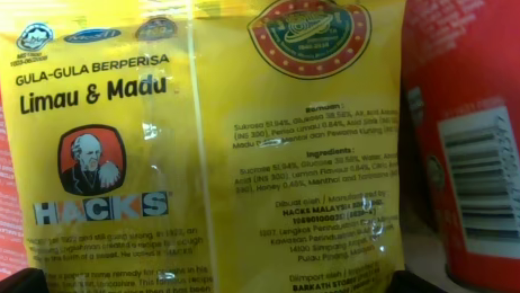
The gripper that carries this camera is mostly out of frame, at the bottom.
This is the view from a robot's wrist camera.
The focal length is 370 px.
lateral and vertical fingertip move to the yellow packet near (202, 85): 0.2 centimeters left; 5.0 centimeters up.
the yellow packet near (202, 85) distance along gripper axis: 1.3 centimeters.
